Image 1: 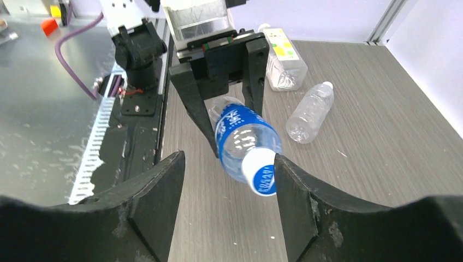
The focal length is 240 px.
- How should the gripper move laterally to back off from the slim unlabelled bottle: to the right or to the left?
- left
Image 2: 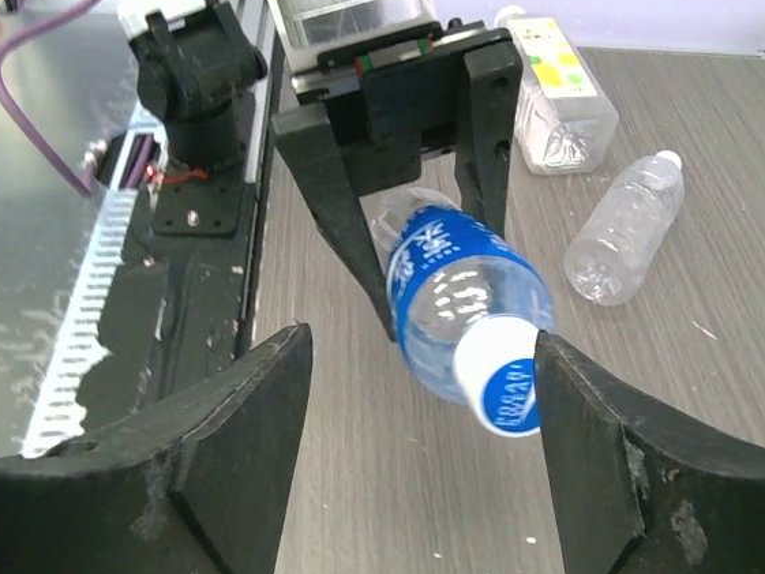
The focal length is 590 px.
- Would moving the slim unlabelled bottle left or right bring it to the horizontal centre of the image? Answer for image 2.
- left
